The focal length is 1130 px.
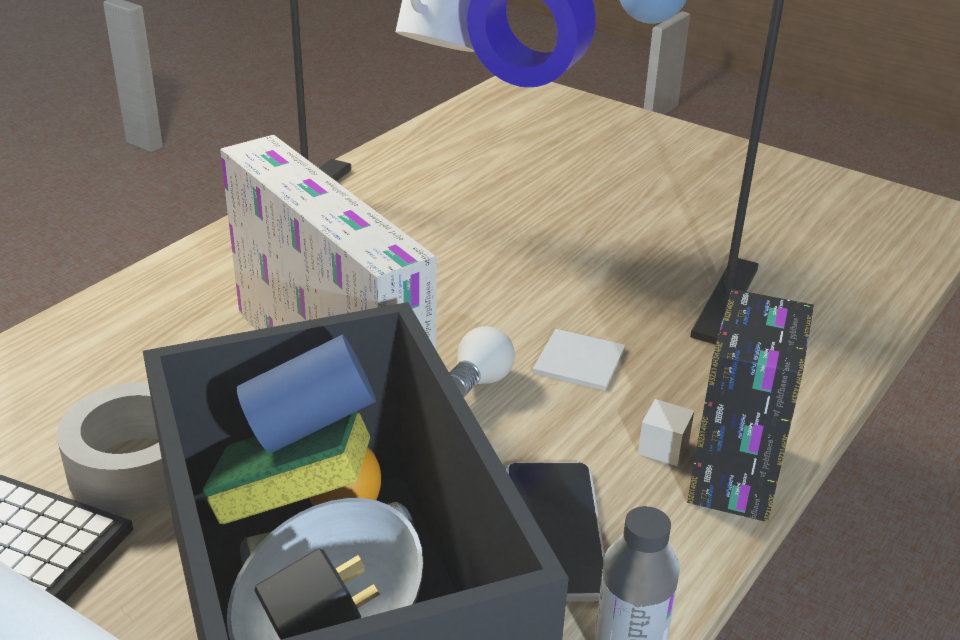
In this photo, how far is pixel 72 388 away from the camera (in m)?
1.044

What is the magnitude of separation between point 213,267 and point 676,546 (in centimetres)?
60.2

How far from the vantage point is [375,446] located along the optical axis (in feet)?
3.034

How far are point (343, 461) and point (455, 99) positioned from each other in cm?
94.4

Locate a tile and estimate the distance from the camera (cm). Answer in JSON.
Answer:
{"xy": [579, 359], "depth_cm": 109.3}

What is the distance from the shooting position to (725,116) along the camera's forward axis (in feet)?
11.594

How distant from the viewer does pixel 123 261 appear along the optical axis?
2.735m

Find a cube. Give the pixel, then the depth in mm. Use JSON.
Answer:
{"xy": [665, 432], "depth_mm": 963}

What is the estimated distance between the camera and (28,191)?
118.71 inches

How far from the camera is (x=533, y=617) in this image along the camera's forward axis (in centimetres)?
64.9

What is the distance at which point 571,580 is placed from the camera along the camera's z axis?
854 millimetres

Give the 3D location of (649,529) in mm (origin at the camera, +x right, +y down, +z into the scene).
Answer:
(110, 136, 734)

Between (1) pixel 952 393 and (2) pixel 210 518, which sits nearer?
(2) pixel 210 518

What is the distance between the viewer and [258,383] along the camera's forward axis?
2.559 feet

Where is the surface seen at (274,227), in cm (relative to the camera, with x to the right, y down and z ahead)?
(-18.3, -8.2, 100.5)

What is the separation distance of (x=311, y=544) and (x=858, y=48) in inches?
126.03

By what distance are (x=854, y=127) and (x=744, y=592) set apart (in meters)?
2.887

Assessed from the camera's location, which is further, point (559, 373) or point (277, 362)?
point (559, 373)

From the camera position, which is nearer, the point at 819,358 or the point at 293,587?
the point at 293,587
